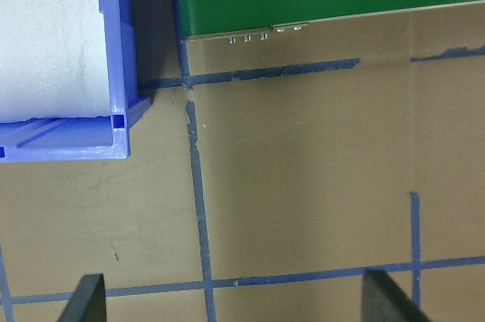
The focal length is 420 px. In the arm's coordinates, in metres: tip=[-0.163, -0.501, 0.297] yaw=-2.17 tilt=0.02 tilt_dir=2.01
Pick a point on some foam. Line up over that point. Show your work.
Foam: at (30, 22)
Where the gripper would land: (213, 148)
Error right in the picture ~ -0.172 m
Error up in the picture ~ 0.133 m
Picture right, in the arm's axes = (cos(yaw), sin(yaw)) = (cos(-2.17), sin(-2.17)) = (-0.564, -0.826)
Picture up, in the arm's axes = (-sin(yaw), cos(yaw)) = (0.826, -0.564)
Move = error right * picture right + error up * picture up = -0.172 * (-0.564, -0.826) + 0.133 * (0.826, -0.564) = (0.207, 0.067) m
Goal = tip + move = (-0.163, -0.501) + (0.207, 0.067) = (0.044, -0.434) m
Distance to move = sqrt(0.207**2 + 0.067**2) = 0.218 m
Already lined up (within 0.02 m)? 0.218 >= 0.02, so no
